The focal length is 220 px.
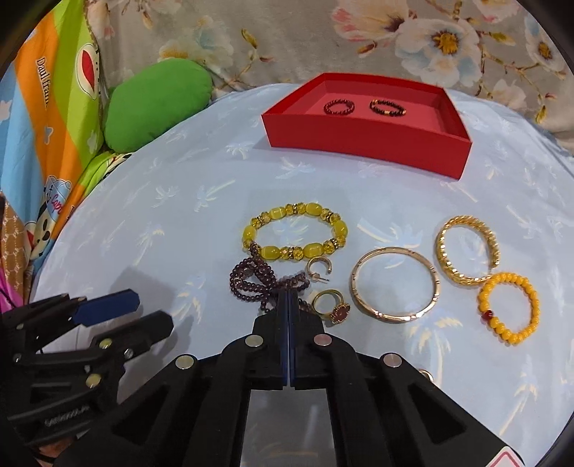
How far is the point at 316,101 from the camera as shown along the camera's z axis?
355 mm

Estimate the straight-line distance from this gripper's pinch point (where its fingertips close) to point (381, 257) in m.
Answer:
0.072

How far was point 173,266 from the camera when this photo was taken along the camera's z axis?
0.584 feet

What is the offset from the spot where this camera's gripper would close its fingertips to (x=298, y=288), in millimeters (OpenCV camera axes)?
(5, -6, 16)

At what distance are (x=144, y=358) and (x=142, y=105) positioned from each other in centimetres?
58.4

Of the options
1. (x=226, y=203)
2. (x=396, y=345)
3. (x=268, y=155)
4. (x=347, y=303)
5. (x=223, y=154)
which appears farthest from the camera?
(x=223, y=154)

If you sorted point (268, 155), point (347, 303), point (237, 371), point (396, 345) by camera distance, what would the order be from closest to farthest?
point (237, 371)
point (396, 345)
point (347, 303)
point (268, 155)

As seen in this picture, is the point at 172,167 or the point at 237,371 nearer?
the point at 237,371

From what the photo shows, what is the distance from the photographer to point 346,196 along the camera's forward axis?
0.622 feet

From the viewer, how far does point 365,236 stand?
0.528ft

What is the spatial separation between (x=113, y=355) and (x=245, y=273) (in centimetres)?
10.8

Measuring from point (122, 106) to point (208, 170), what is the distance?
1.463 feet

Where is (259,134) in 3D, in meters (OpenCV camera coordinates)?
(-0.043, -0.158, 0.300)

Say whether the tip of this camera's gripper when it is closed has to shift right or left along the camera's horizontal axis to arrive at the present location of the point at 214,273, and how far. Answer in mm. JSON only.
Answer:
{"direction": "left", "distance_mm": 59}

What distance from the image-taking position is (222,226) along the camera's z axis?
0.196m

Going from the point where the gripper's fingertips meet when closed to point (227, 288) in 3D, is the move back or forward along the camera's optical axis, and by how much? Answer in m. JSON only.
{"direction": "forward", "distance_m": 0.027}

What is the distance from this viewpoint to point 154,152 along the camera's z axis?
368mm

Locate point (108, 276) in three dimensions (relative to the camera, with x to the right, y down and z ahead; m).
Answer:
(-0.200, 0.039, 0.186)

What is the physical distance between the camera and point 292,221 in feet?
0.606

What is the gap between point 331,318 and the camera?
0.420 ft

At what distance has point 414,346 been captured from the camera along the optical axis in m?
0.106

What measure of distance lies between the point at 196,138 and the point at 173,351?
0.359 m

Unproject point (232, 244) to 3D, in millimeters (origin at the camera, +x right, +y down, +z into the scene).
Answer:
(-46, 3, 180)

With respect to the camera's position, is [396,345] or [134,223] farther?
[134,223]

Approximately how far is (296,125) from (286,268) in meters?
0.170

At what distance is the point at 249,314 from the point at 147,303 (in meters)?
0.097

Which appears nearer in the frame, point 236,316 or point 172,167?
point 236,316
